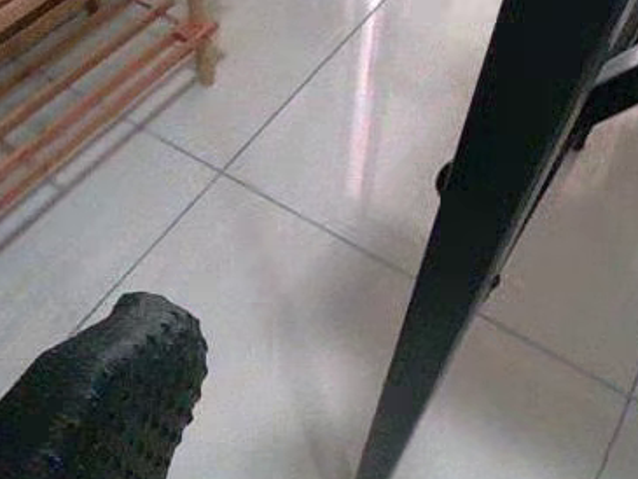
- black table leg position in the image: [525, 189]
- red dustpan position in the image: No red dustpan in this image.
